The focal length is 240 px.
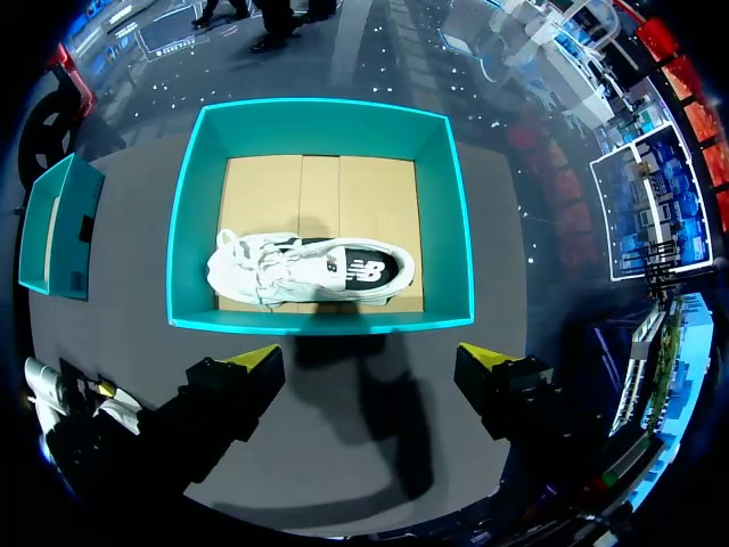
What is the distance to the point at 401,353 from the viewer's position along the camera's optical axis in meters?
0.39

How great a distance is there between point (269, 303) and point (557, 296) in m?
0.68

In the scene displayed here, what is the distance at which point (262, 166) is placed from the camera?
37.3 centimetres

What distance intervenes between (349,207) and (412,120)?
179mm

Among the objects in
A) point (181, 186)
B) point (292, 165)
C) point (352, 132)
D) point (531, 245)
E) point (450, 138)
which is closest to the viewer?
point (181, 186)

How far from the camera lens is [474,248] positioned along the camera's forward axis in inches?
17.85

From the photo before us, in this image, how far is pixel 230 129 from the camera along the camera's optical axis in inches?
11.37

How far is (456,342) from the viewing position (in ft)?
1.37

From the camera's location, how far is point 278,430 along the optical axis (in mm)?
327

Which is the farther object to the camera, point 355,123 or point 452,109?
point 452,109

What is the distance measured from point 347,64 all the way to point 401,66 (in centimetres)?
14.7

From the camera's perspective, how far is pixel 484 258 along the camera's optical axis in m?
0.46

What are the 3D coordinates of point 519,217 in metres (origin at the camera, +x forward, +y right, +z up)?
(0.498, 0.365, 0.111)

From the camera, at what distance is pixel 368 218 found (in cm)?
40.4

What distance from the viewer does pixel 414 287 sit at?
1.339ft

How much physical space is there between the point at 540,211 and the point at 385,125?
48.2 centimetres

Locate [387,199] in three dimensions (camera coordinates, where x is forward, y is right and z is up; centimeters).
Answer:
(41.6, 3.2, 11.1)

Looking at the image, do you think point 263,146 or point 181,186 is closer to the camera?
point 181,186

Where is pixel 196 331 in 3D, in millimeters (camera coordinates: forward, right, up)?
(321, -293, -116)

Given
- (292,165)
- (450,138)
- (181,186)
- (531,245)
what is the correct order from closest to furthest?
(181,186), (450,138), (292,165), (531,245)

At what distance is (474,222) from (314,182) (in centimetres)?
32.2

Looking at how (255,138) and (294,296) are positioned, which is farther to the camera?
(255,138)

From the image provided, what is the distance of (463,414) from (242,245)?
0.51 m
